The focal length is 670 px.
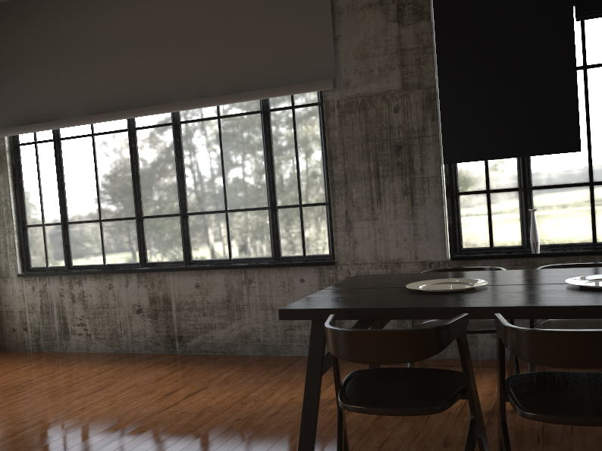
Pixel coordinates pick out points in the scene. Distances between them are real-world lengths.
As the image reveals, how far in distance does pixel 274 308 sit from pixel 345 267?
3.06ft

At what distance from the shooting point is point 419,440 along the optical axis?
445 centimetres

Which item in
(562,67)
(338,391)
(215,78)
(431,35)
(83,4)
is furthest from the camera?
(83,4)

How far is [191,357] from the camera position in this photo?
747 centimetres

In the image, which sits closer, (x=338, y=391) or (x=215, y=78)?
(x=338, y=391)

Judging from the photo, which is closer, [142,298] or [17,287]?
[142,298]

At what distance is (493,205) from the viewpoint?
252 inches

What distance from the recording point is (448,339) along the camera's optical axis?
3.31 m

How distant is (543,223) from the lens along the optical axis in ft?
20.5

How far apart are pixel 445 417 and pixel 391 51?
3.52 meters

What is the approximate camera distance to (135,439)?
488 centimetres

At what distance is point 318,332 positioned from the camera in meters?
4.09

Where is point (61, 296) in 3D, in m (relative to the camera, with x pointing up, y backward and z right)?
(-0.88, -8.27, -2.97)

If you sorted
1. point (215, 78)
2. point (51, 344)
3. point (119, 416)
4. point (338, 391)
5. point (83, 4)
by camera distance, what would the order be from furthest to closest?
point (51, 344)
point (83, 4)
point (215, 78)
point (119, 416)
point (338, 391)

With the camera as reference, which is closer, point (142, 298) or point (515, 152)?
point (515, 152)

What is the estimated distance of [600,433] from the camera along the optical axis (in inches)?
171

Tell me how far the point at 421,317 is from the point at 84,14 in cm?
595

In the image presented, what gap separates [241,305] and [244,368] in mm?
794

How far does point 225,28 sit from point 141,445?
14.5ft

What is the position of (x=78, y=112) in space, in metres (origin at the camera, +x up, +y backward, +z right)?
(1.34, -7.93, -2.63)

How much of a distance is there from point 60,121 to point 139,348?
9.31 feet

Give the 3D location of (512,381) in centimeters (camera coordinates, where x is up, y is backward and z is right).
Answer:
(-83, -358, 112)

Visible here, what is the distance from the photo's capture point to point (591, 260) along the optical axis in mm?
6022
